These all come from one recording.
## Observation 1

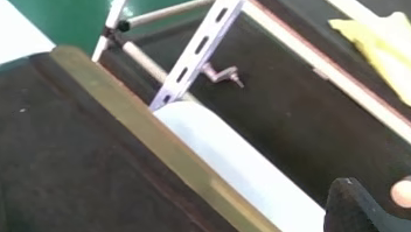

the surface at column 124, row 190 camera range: 44.3 cm
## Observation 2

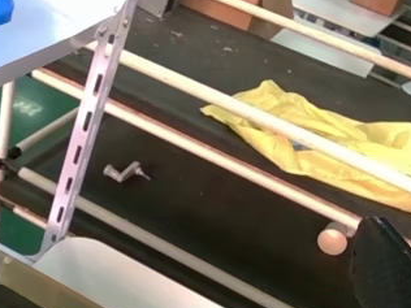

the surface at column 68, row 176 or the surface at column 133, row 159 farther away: the surface at column 133, row 159
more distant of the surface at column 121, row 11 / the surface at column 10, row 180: the surface at column 10, row 180
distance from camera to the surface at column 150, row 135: 173.7 cm
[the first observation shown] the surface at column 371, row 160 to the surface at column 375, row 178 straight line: 7.4 cm
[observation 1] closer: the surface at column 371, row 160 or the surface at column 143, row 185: the surface at column 143, row 185
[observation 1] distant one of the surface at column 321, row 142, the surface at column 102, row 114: the surface at column 321, row 142
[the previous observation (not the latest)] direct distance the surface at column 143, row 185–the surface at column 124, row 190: 2.1 cm
